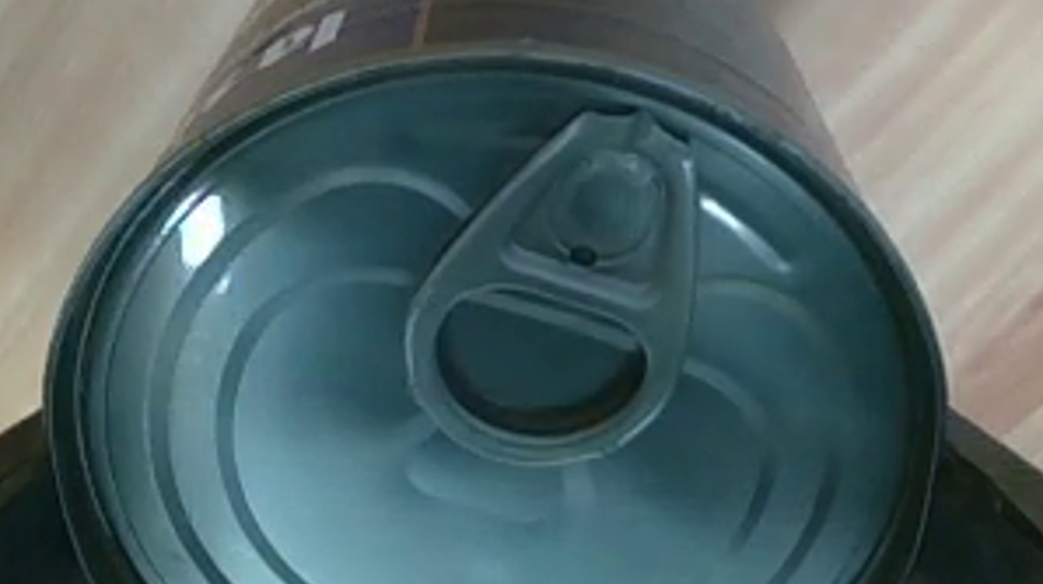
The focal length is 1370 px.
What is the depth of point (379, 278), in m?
0.103
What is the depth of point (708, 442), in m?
0.108
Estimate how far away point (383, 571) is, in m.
0.111
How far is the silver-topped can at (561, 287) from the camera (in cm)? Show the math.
True span ≈ 6.8 cm
Endpoints: (79, 546), (828, 144)
Span in the image = √((828 - 79)² + (546 - 144)²) = 850 px
Depth = focal length · true span / span in the image = 1370 · 6.8 / 850 = 11.0 cm
